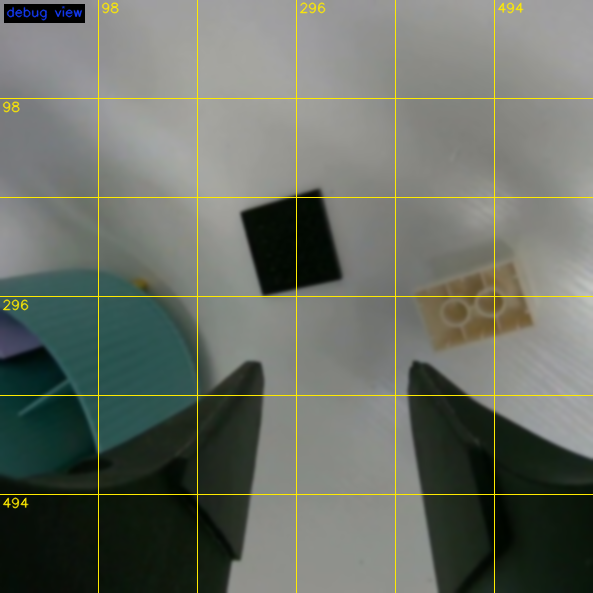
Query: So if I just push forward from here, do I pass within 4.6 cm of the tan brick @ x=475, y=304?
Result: No
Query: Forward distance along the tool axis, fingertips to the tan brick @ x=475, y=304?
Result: Roughly 5.9 cm
